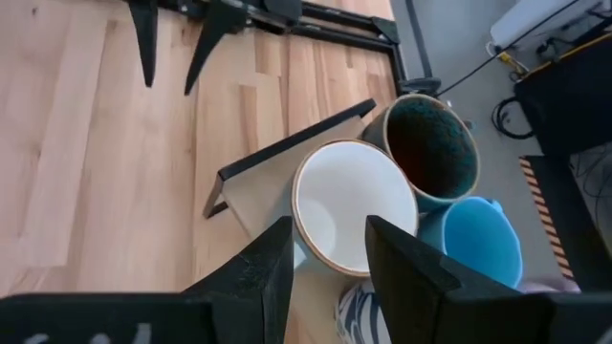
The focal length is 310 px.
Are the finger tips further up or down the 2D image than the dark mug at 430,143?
down
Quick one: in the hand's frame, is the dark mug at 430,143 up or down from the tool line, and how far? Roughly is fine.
2 cm down
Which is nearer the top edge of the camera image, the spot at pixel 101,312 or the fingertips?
the fingertips
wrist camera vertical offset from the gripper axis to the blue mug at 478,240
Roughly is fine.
11 cm down
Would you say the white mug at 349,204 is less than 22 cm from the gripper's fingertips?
yes
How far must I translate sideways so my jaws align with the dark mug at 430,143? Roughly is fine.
11 cm to the right
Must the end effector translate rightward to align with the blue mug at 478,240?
yes
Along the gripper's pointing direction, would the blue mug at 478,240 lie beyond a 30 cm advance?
no
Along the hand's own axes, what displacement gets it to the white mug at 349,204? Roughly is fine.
2 cm to the right, 4 cm down, 10 cm forward
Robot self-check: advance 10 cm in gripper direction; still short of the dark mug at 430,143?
yes
